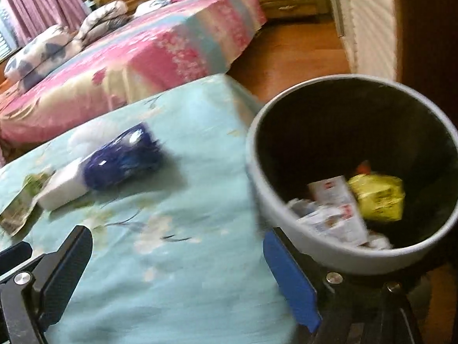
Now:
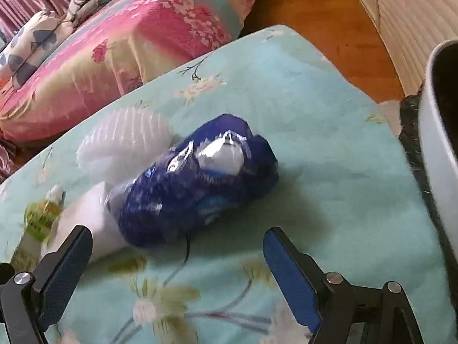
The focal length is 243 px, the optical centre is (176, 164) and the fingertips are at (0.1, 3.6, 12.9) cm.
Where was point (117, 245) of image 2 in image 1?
[81, 192]
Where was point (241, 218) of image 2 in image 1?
[147, 178]
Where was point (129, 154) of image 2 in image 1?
[97, 143]
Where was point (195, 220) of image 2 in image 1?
[119, 174]
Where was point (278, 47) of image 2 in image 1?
[202, 91]
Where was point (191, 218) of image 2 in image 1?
[117, 173]
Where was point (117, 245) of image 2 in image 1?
[80, 192]
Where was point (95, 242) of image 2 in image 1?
[69, 187]
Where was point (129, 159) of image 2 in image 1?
[97, 146]
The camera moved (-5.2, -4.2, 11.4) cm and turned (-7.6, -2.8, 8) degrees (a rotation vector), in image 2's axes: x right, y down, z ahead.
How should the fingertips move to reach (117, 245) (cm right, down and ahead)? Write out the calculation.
In image 1: (81, 192)
Lens distortion: small
With the camera's turn undone = (81, 192) rotated by (7.6, 2.8, -8) degrees = (98, 171)
Disparity in y = 171 - 245 = -74 px
Pixels from centre = 171 - 164 = 7 px
Depth = (focal length * move down - pixels from centre * move ahead) / disparity = (243 * (-4.2) - 7 * 11.4) / (-74) = (-1020.6 - 79.8) / (-74) = -1100.4 / (-74) = 14.9 cm
Right of the camera ≈ -3.8 cm
Down from the camera ≈ 5.3 cm
Offset = (right, down, depth) - fingertips = (-3.8, 5.3, 14.9) - (0.1, 3.6, 12.9) = (-3.9, 1.7, 2.0) cm
Is that point where the fingertips would close? no
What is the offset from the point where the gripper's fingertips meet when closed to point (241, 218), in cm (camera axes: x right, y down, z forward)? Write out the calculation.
In image 1: (147, 178)
Lens distortion: small
With the camera's turn undone = (147, 178) rotated by (7.6, 2.8, -8) degrees = (159, 149)
Disparity in x = 159 - 241 = -82 px
Pixels from centre = 159 - 176 = -17 px
Depth = (focal length * move right - pixels from centre * move ahead) / disparity = (243 * (-5.2) - (-17) * 11.4) / (-82) = (-1263.6 - (-193.8)) / (-82) = -1069.8 / (-82) = 13.0 cm
Right of the camera ≈ 3.7 cm
Down from the camera ≈ 3.0 cm
Offset = (right, down, depth) - fingertips = (3.7, 3.0, 13.0) - (0.1, 3.6, 12.9) = (3.6, -0.6, 0.1) cm
Is that point where the fingertips would close? maybe
